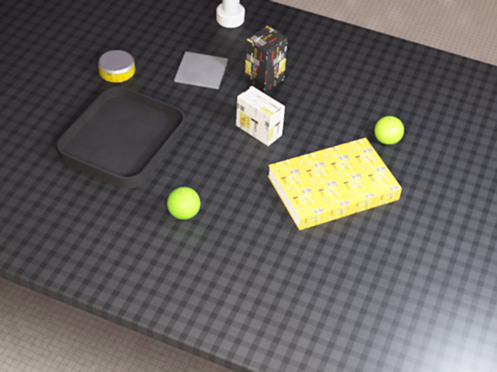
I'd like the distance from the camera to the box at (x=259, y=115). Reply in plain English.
It's roughly 1.89 meters from the lens.

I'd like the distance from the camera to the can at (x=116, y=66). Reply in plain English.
It's roughly 2.04 meters from the lens.

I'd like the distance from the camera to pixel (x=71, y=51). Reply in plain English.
It's roughly 2.12 meters from the lens.

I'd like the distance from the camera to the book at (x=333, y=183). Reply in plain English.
It's roughly 1.82 meters from the lens.

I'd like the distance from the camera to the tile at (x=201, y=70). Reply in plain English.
It's roughly 2.08 meters from the lens.

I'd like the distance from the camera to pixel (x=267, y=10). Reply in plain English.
It's roughly 2.26 meters from the lens.

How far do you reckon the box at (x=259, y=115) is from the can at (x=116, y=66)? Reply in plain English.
About 0.39 meters apart.

